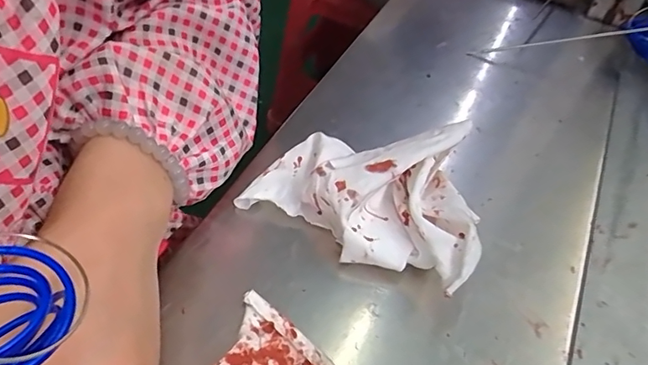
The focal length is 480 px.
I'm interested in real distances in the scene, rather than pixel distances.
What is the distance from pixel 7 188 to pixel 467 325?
8.97 inches

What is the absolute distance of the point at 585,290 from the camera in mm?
298

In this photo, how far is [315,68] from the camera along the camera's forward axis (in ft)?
3.731

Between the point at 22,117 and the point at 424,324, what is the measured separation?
0.214m

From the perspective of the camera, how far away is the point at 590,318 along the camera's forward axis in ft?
0.934

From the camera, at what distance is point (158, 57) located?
0.249 metres

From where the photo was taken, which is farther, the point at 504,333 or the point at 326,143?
the point at 326,143

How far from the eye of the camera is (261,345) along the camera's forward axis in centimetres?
24.6

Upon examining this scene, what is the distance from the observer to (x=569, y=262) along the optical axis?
11.86 inches

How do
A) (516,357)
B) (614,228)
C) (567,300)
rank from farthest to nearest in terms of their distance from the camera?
1. (614,228)
2. (567,300)
3. (516,357)

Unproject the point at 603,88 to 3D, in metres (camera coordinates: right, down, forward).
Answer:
(0.243, -0.082, 0.429)

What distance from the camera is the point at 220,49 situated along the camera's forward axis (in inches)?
12.03

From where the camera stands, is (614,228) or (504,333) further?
(614,228)

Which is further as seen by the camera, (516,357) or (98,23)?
(516,357)

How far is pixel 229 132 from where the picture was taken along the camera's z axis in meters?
0.281

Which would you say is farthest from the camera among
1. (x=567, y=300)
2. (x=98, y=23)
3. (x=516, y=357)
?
(x=567, y=300)

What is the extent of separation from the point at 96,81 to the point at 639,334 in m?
0.321

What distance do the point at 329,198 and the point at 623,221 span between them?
203 mm

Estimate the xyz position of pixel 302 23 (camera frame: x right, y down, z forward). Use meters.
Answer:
(-0.051, -0.372, 1.126)

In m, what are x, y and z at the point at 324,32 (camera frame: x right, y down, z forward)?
(0.000, -0.334, 1.075)

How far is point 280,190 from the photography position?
0.310 m

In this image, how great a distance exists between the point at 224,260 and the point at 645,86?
406mm

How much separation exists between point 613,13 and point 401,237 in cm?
41.0
